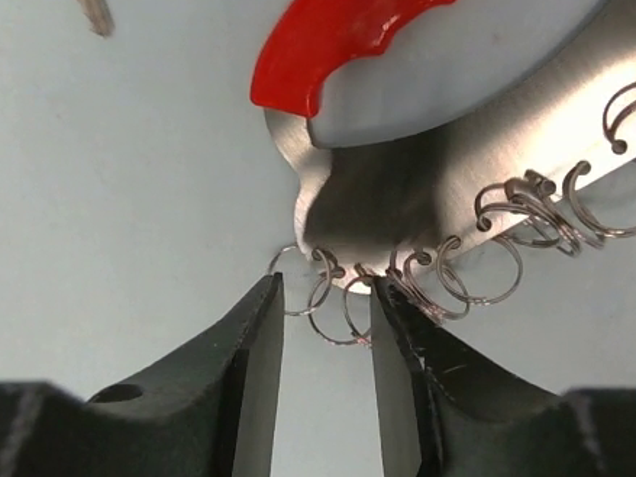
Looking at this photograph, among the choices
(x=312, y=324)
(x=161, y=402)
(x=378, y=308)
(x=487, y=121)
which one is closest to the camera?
(x=161, y=402)

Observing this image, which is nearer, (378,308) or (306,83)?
(378,308)

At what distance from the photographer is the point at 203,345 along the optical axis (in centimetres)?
9.8

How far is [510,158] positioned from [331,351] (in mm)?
84

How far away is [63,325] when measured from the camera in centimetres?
21.3

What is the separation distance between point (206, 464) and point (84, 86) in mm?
147

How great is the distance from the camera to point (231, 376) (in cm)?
8.5

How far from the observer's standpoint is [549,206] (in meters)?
0.152

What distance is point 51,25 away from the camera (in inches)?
6.71

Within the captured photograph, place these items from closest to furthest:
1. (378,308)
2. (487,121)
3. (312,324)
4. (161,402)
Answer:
1. (161,402)
2. (378,308)
3. (487,121)
4. (312,324)

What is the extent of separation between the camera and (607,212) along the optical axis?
0.495ft

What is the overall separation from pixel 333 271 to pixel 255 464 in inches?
3.31

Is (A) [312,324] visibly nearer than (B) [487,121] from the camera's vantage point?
No

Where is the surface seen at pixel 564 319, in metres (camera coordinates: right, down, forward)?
(0.072, 0.024, 0.164)

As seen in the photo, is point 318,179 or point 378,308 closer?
point 378,308

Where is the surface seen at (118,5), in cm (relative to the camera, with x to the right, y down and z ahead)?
(-5.8, -6.8, 16.3)

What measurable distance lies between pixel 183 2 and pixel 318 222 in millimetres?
73

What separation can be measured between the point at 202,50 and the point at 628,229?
0.422 ft

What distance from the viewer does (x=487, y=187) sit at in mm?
154

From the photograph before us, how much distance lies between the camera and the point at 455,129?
152 millimetres

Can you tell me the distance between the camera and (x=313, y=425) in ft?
0.659

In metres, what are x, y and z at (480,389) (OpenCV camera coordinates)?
(0.022, 0.020, 0.077)

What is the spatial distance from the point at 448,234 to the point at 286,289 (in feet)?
0.181
